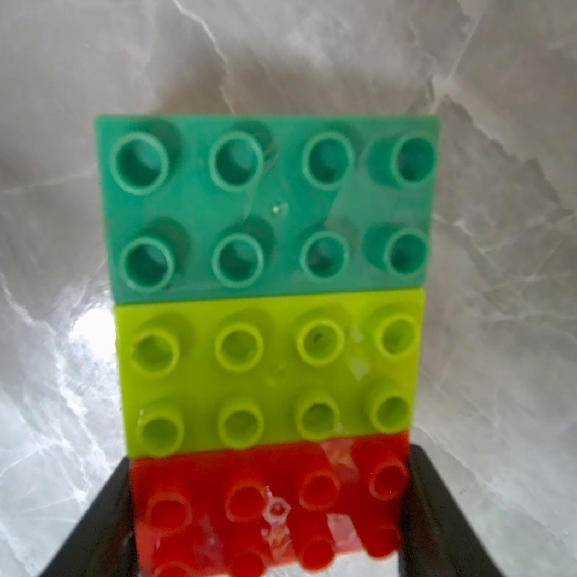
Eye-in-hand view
Q: Would a ruler show the lime green brick at <244, 371> as wider than 4 centimetres? True or false?
A: False.
Q: Report the longest visible dimension of the lime green brick at <244, 371>. (Unit: cm) A rough figure will do.
A: 6
